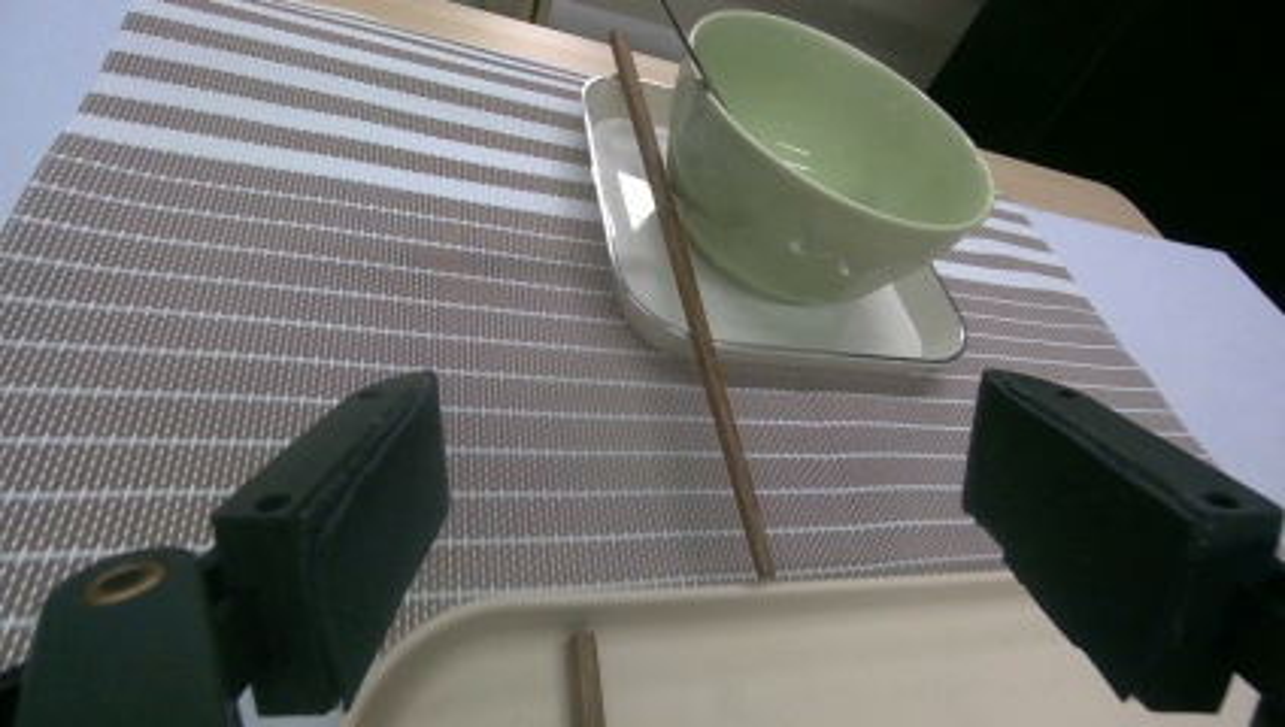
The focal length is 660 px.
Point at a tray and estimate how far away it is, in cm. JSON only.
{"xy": [895, 328], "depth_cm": 27.1}
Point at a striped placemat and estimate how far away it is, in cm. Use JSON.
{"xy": [304, 225], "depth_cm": 20.2}
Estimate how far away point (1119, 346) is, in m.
0.343
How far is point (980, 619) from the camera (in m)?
0.196
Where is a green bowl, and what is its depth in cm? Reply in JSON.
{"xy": [774, 168], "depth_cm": 19.1}
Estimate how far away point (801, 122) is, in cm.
27.7
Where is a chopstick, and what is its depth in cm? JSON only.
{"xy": [677, 237], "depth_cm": 22.3}
